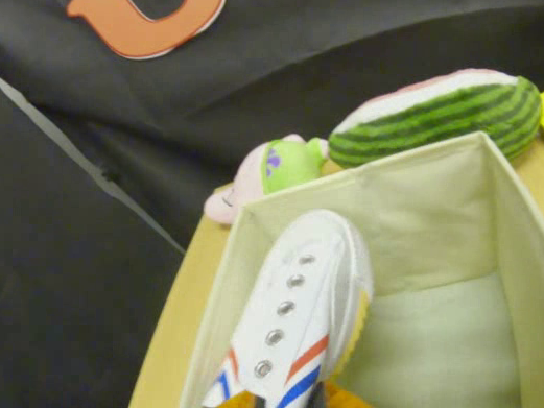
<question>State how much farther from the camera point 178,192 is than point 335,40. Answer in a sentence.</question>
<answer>Relative to point 335,40, point 178,192 is further back by 30.3cm.</answer>
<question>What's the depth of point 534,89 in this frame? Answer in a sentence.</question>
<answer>In this image, the depth of point 534,89 is roughly 32.3cm.</answer>
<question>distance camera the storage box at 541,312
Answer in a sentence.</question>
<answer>Measured from the camera, the storage box at 541,312 is 13.6cm away.</answer>
